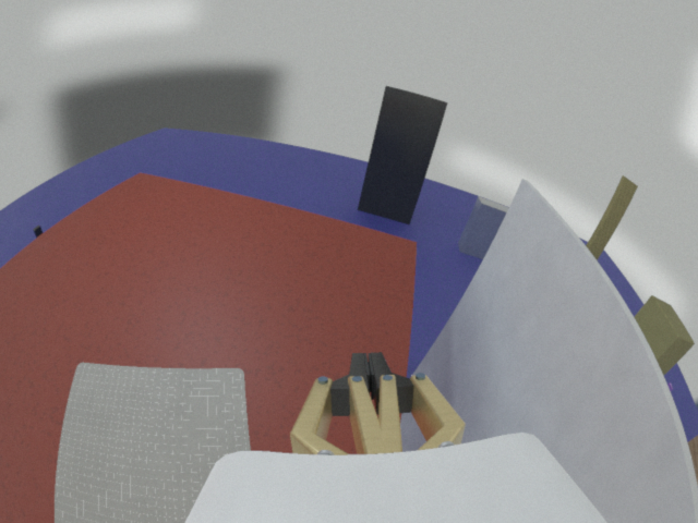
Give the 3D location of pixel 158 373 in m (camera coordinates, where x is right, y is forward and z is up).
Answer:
(-0.308, 0.368, -0.181)

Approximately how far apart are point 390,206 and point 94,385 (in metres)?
2.669

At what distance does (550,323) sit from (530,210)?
0.299 metres

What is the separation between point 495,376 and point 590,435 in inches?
12.48

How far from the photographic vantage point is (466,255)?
2.560 metres

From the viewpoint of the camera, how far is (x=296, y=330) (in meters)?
0.506

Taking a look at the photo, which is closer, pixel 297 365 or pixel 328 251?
pixel 297 365

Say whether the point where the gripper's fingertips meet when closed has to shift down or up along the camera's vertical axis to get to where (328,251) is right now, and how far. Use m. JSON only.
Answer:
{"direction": "up", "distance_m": 0.084}

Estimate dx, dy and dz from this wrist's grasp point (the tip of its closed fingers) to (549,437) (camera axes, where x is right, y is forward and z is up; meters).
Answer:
(0.292, 0.146, -0.208)

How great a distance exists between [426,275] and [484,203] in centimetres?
84.7

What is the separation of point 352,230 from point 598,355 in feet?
2.216

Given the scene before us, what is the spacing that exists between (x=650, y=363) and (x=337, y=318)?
518 millimetres

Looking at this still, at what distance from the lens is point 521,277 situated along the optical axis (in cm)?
56.2

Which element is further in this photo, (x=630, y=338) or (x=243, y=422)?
(x=243, y=422)

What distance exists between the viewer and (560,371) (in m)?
0.342

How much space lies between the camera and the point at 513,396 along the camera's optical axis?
445mm

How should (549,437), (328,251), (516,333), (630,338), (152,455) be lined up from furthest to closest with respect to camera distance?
(328,251) > (516,333) > (549,437) > (152,455) > (630,338)

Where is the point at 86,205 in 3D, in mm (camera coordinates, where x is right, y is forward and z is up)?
(-899, 676, 193)

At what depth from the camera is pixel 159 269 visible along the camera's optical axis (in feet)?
1.791

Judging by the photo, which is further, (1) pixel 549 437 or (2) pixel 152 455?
(1) pixel 549 437

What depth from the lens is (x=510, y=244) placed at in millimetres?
657

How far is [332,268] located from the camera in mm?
666

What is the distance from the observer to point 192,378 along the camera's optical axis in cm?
38.0

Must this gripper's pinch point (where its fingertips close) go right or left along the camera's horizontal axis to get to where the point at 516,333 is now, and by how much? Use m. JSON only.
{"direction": "right", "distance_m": 0.341}

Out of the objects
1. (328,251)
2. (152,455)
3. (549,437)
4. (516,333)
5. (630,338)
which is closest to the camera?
(630,338)

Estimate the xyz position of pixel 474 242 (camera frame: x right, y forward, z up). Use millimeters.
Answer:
(1172, 2485, 178)

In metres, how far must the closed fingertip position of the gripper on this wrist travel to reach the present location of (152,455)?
0.369
